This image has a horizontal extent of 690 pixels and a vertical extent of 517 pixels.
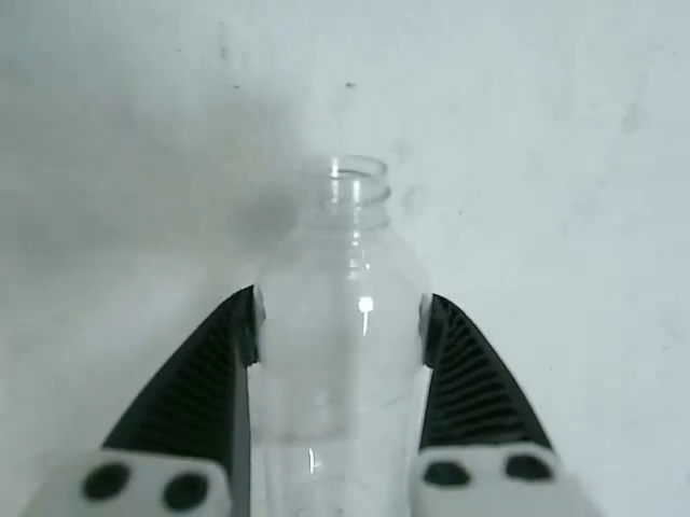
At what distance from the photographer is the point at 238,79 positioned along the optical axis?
0.137 metres

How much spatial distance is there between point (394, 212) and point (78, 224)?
0.095 meters

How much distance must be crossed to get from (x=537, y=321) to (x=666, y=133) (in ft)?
0.243

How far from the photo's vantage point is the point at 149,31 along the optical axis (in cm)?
13.1

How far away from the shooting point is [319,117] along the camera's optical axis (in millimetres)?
143

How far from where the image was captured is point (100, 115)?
0.136 m

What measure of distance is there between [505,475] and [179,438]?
0.054m

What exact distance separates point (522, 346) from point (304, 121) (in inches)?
4.28

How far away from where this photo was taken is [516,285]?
0.550 feet

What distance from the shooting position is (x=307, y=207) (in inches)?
5.85

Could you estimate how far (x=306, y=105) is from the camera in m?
0.141

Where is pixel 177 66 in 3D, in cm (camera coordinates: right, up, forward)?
(-4.9, 5.3, 13.4)

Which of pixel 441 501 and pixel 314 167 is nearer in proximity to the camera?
pixel 441 501

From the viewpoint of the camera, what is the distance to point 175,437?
0.084 meters

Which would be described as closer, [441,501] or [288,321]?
[441,501]

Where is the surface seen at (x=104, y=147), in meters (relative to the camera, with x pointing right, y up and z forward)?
(-0.072, 0.032, 0.139)

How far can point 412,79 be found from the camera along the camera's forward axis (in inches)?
5.59

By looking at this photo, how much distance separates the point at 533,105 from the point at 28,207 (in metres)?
0.153

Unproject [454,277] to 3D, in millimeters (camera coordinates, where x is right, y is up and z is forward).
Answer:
(33, -6, 163)

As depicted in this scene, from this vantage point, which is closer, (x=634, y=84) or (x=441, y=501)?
(x=441, y=501)

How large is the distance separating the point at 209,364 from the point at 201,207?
59mm
